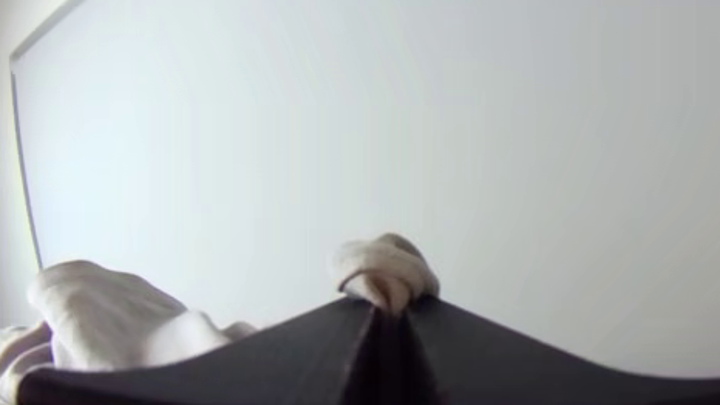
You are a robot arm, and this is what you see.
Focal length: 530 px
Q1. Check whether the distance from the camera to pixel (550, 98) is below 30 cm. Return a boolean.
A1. false

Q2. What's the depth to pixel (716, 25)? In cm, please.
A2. I'd estimate 47.9 cm.

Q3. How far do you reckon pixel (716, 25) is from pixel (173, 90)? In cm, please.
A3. The distance is about 82.3 cm.

